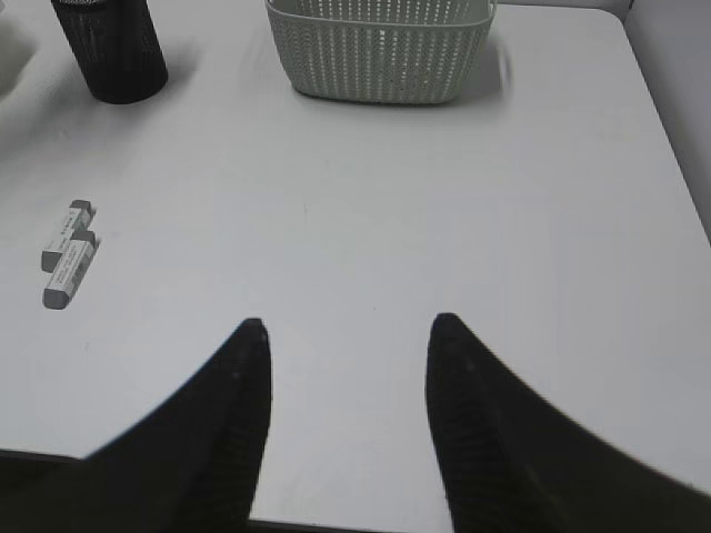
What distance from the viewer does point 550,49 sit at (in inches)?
23.52

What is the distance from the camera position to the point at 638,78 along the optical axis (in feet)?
1.857

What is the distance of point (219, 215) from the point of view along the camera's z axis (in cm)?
44.4

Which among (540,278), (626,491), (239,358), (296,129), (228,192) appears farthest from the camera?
(296,129)

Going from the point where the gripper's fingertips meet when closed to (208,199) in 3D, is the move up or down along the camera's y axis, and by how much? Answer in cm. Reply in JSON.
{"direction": "up", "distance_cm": 6.4}

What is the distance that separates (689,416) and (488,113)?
0.310 meters

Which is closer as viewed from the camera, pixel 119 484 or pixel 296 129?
pixel 119 484

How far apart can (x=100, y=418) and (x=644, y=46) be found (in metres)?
0.643

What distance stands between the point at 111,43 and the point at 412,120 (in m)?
0.280

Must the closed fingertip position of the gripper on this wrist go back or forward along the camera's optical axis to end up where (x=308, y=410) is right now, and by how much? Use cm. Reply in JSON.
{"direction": "forward", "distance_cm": 22.4}

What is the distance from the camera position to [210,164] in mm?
481

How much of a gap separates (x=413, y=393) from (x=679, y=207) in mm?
283

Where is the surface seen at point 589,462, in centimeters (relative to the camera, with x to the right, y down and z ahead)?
(2.9, 2.7, 6.8)

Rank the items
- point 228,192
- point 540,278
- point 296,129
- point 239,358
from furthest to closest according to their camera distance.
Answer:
point 296,129
point 228,192
point 540,278
point 239,358

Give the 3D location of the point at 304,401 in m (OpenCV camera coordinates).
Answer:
(-0.034, 0.099, 0.349)

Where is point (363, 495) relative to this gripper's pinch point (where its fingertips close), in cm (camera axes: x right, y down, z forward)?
(0.5, 11.8, 19.4)

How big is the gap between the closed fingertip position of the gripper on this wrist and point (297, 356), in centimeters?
25.5

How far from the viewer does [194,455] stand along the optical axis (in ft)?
0.230

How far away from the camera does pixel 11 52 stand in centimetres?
57.9

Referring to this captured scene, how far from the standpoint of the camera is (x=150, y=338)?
376mm

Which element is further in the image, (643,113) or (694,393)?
(643,113)

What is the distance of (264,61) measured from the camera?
577 millimetres

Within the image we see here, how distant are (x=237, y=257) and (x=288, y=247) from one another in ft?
0.130

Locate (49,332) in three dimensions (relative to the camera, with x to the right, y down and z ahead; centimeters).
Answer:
(-21.2, 5.9, 37.8)

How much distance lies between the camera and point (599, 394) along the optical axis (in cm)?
35.4

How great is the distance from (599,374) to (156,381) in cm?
29.0

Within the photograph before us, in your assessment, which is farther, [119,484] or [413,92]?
[413,92]
